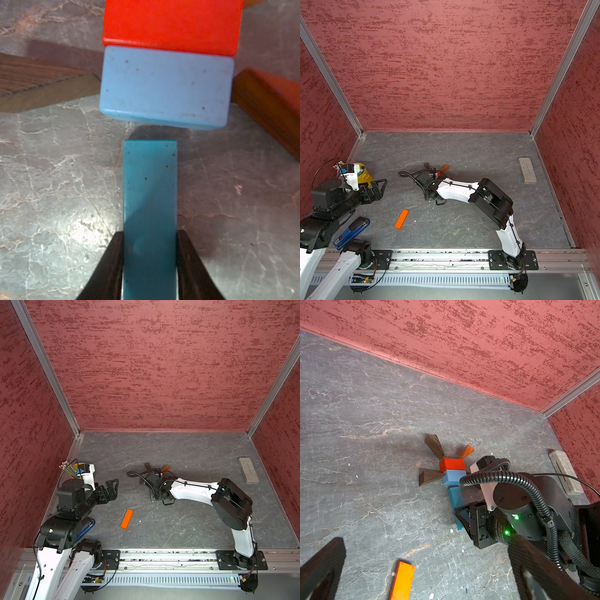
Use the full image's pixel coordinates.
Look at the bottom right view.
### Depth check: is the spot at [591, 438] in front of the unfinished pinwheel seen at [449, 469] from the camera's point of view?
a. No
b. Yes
a

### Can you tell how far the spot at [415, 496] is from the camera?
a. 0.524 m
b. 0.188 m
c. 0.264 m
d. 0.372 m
d

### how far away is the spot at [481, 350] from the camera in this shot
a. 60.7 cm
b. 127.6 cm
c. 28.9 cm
a

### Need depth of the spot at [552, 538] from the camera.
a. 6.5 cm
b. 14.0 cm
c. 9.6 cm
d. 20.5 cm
d

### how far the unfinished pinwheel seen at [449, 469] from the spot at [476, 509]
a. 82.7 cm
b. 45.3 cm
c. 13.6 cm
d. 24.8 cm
c

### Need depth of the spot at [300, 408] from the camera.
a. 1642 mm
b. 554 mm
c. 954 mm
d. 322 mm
d

